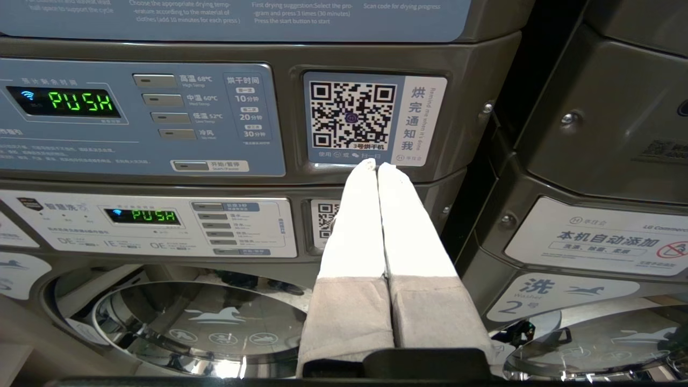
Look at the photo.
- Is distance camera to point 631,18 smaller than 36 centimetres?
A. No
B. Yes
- B
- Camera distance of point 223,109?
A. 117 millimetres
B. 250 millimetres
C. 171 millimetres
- B
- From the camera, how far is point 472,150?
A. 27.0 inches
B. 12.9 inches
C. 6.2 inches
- B
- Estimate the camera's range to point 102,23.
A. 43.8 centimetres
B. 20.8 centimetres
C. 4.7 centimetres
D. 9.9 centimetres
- B
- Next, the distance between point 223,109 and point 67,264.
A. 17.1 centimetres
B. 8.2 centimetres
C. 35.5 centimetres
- C
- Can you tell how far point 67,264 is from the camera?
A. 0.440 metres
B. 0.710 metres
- A
